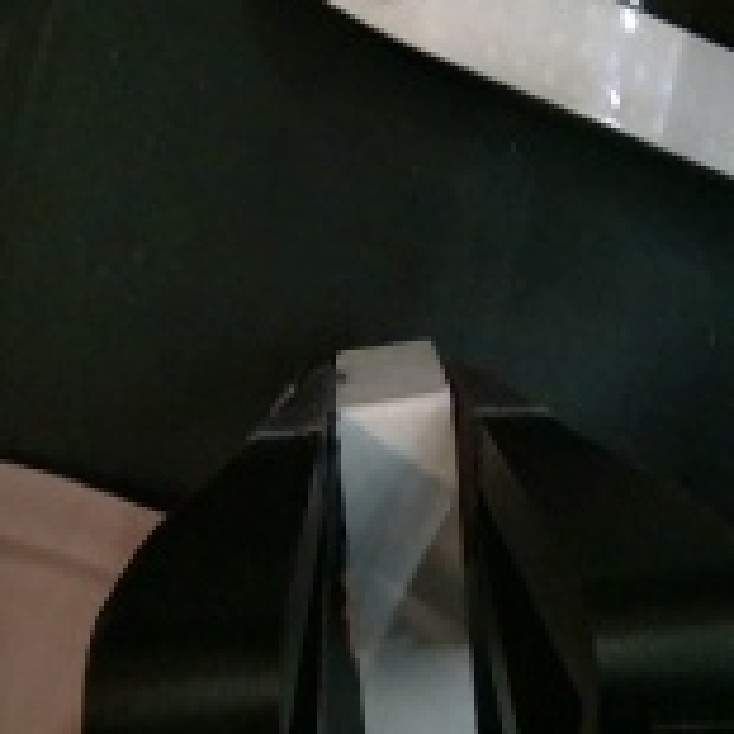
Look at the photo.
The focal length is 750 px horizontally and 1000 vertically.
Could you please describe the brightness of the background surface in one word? Dark
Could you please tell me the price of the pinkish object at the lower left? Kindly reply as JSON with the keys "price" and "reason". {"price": null, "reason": "The price can't be told from the photo."}
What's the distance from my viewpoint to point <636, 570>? Approximately 0.078 m.
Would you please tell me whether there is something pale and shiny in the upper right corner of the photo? Yes, there is.
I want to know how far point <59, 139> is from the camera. The camera is 0.174 m from point <59, 139>.
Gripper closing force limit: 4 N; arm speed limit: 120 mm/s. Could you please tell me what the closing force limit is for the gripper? The gripper's closing force limit is 4 N.
